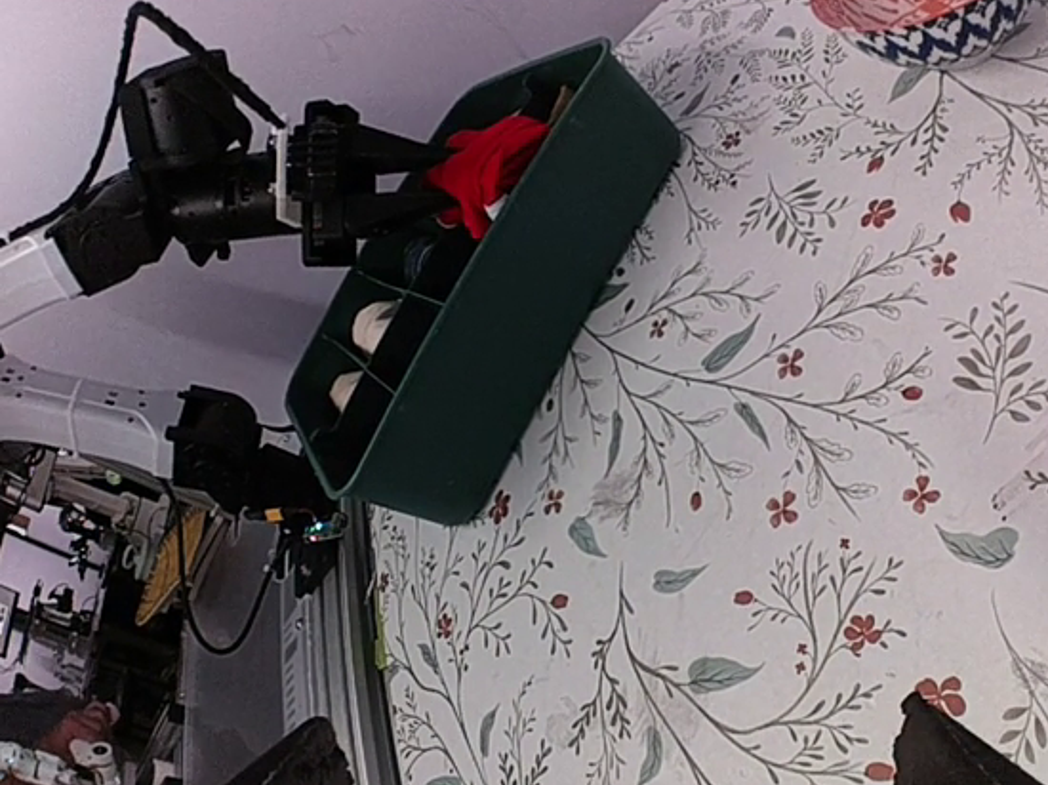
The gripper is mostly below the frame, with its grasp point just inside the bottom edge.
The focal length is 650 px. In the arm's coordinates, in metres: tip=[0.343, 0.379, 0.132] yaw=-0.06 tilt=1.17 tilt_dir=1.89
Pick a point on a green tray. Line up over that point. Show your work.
Green tray: pixel (454, 382)
Where the gripper would land: (885, 758)
Error right in the image: about -0.162 m
Error up in the image: about 0.194 m
Image right, in the arm's axes = (cos(yaw), sin(yaw)) = (cos(-0.06), sin(-0.06)) = (0.998, -0.060)
Image up, in the arm's axes = (-sin(yaw), cos(yaw)) = (0.060, 0.998)
Move = error right * image right + error up * image up = -0.162 * (0.998, -0.060) + 0.194 * (0.060, 0.998) = (-0.150, 0.203) m
New position = tip + move = (0.343, 0.379) + (-0.150, 0.203) = (0.193, 0.582) m
Length of the move = sqrt((-0.150)^2 + 0.203^2) = 0.252 m
Lined up before moving (within 0.02 m)? 0.252 >= 0.02, so no
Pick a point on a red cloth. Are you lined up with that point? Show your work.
Red cloth: pixel (492, 157)
Where the gripper would land: (885, 758)
Error right in the image: about -0.105 m
Error up in the image: about 0.297 m
Image right, in the arm's axes = (cos(yaw), sin(yaw)) = (cos(-0.06), sin(-0.06)) = (0.998, -0.060)
Image up, in the arm's axes = (-sin(yaw), cos(yaw)) = (0.060, 0.998)
Move = error right * image right + error up * image up = -0.105 * (0.998, -0.060) + 0.297 * (0.060, 0.998) = (-0.087, 0.303) m
New position = tip + move = (0.343, 0.379) + (-0.087, 0.303) = (0.256, 0.682) m
Length of the move = sqrt((-0.087)^2 + 0.303^2) = 0.315 m
Lined up (within 0.02 m)? 0.315 >= 0.02, so no
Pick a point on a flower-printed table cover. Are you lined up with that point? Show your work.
Flower-printed table cover: pixel (873, 437)
Where the gripper would land: (885, 758)
Error right in the image: about 0.016 m
Error up in the image: about 0.110 m
Image right, in the arm's axes = (cos(yaw), sin(yaw)) = (cos(-0.06), sin(-0.06)) = (0.998, -0.060)
Image up, in the arm's axes = (-sin(yaw), cos(yaw)) = (0.060, 0.998)
Move = error right * image right + error up * image up = 0.016 * (0.998, -0.060) + 0.110 * (0.060, 0.998) = (0.023, 0.109) m
New position = tip + move = (0.343, 0.379) + (0.023, 0.109) = (0.366, 0.488) m
Length of the move = sqrt(0.023^2 + 0.109^2) = 0.111 m
Lined up (within 0.02 m)? 0.111 >= 0.02, so no
